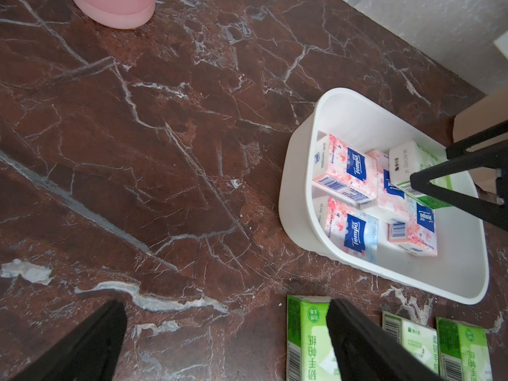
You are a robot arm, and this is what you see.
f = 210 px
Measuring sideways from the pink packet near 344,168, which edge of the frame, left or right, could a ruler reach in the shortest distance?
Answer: right
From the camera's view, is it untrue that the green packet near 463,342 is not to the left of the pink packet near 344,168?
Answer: no
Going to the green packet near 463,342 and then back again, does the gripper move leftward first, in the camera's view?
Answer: no
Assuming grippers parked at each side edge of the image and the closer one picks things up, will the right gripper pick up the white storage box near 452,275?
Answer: yes
